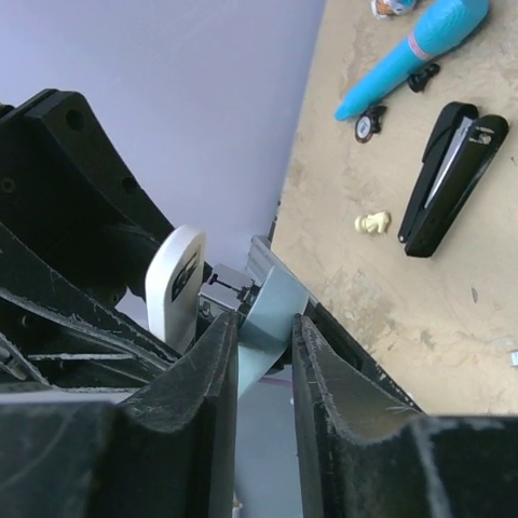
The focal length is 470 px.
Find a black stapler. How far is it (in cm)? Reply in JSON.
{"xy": [467, 135], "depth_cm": 41.7}
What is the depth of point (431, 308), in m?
0.488
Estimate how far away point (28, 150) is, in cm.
17.6
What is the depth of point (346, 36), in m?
0.647
